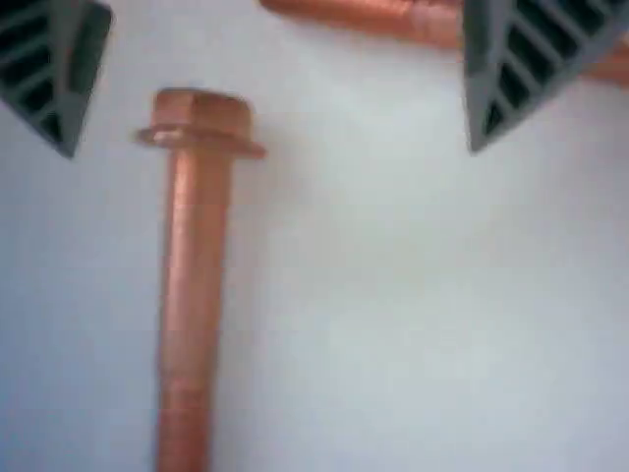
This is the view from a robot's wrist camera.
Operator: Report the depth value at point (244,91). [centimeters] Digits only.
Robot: 17.3
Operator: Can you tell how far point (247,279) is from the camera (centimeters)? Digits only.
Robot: 17.7
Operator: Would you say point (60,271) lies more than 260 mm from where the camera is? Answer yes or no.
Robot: no
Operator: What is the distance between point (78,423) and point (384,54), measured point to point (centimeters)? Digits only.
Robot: 19.0
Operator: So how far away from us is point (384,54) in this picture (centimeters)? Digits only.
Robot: 17.4
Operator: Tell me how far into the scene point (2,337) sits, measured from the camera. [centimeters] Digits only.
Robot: 17.5
